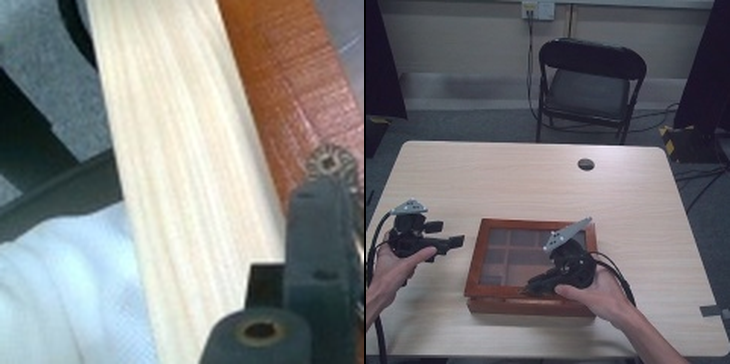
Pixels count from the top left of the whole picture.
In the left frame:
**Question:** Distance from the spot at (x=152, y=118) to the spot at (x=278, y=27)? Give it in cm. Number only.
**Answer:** 9.2

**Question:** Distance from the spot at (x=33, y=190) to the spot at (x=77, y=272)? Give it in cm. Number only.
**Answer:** 18.1

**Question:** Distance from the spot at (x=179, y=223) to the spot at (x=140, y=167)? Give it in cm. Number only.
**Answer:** 3.4

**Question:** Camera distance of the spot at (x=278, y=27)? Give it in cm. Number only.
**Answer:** 19.4

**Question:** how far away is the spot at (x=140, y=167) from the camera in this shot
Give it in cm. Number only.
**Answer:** 26.4

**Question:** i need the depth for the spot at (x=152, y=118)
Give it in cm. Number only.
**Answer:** 27.4

